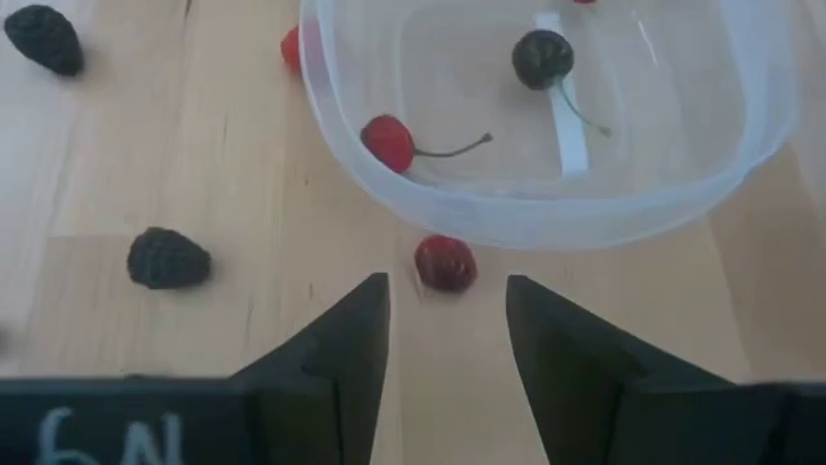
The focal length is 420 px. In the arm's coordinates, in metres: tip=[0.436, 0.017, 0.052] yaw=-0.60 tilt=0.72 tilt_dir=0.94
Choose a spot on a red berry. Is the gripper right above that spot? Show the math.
Red berry: at (445, 262)
Going straight down, the gripper lands at: (436, 332)
Offset right in the picture: about 0.002 m
Offset up in the picture: about 0.023 m
Picture right, in the arm's axes = (cos(yaw), sin(yaw)) = (cos(-0.60), sin(-0.60)) = (0.825, -0.565)
Picture up, in the arm's axes = (-sin(yaw), cos(yaw)) = (0.565, 0.825)
Move = offset right * picture right + offset up * picture up = 0.002 * (0.825, -0.565) + 0.023 * (0.565, 0.825) = (0.015, 0.018) m
Goal = tip + move = (0.436, 0.017) + (0.015, 0.018) = (0.451, 0.035) m
Length of the move = sqrt(0.015^2 + 0.018^2) = 0.023 m
Lined up (within 0.02 m)? 0.023 >= 0.02, so no
